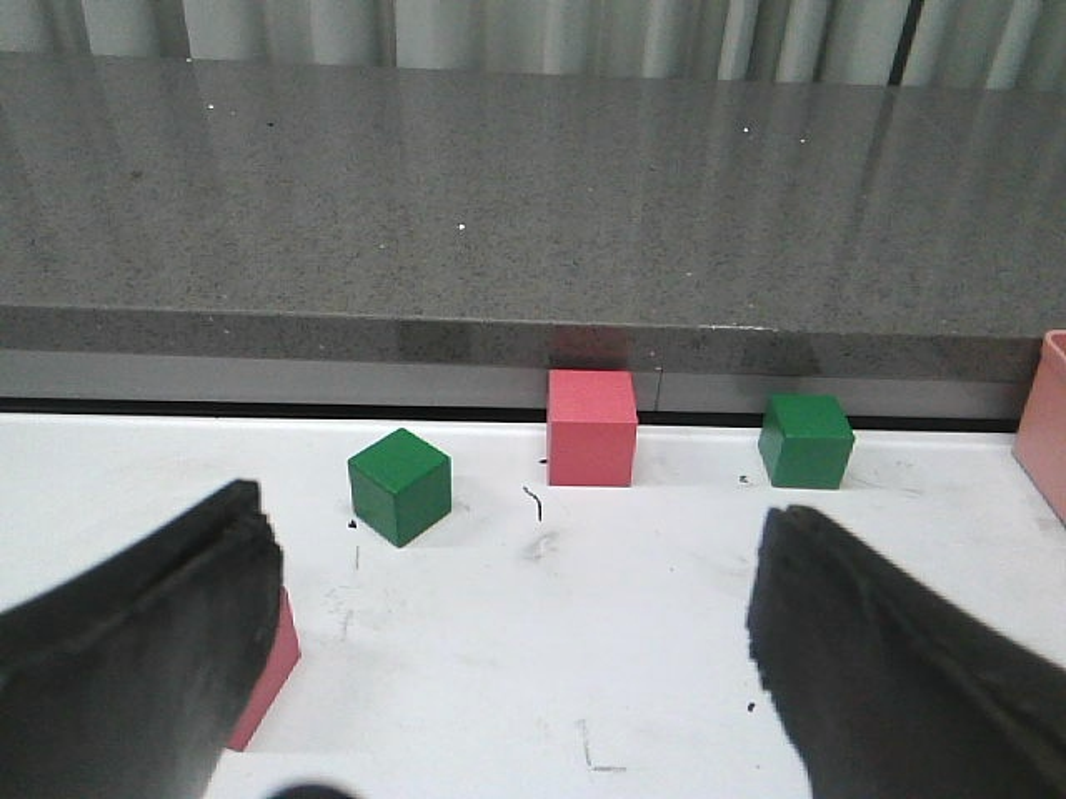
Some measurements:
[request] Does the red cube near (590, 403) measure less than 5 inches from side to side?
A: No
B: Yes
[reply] B
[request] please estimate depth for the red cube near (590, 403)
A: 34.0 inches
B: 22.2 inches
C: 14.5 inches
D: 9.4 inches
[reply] B
